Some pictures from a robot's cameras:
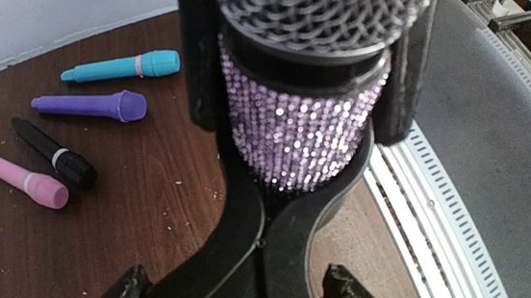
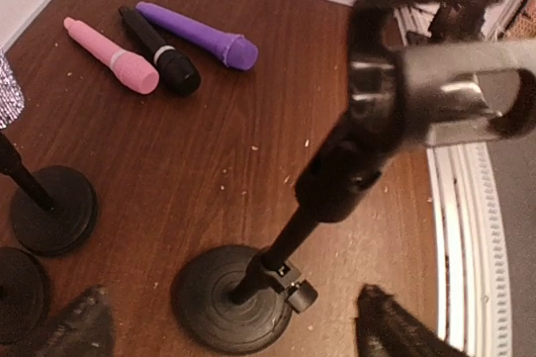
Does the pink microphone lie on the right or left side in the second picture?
left
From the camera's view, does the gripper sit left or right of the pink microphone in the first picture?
right
